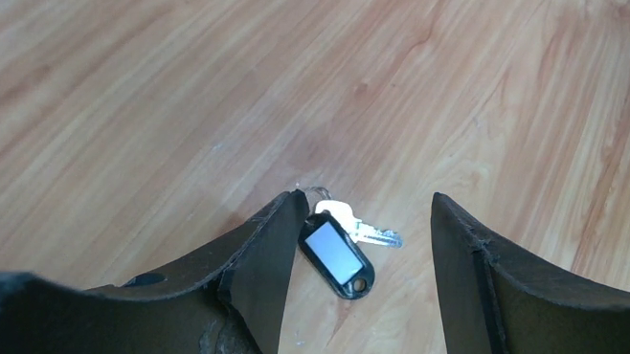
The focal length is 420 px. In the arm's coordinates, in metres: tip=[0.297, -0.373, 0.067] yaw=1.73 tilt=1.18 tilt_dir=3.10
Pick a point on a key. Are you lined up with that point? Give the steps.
Key: at (363, 232)
Spot straight below the gripper: (311, 214)
Gap right in the picture ≈ 0.029 m
Gap up in the picture ≈ -0.008 m
Picture right, in the arm's axes = (cos(yaw), sin(yaw)) = (cos(1.73), sin(1.73)) = (-0.159, 0.987)
Picture up, in the arm's axes = (-sin(yaw), cos(yaw)) = (-0.987, -0.159)
Move = gap right × picture right + gap up × picture up = 0.029 × (-0.159, 0.987) + (-0.008) × (-0.987, -0.159) = (0.003, 0.030) m
Goal = tip + move = (0.297, -0.373) + (0.003, 0.030) = (0.300, -0.343) m
Distance to move = √(0.003² + 0.030²) = 0.030 m
Lined up (within 0.02 m)? 0.030 ≥ 0.02, so no
